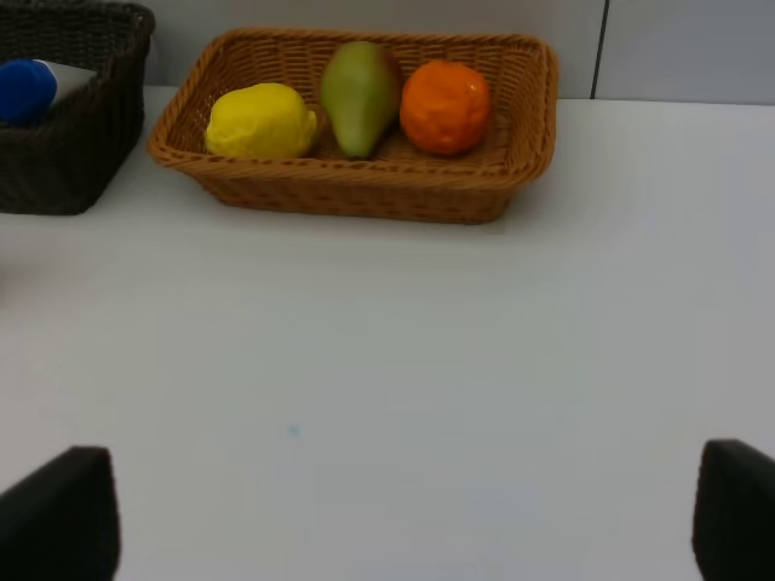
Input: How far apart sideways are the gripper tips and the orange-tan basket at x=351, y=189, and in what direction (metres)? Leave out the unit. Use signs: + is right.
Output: -0.028
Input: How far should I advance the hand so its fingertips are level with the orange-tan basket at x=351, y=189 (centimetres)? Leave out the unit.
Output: 42.8
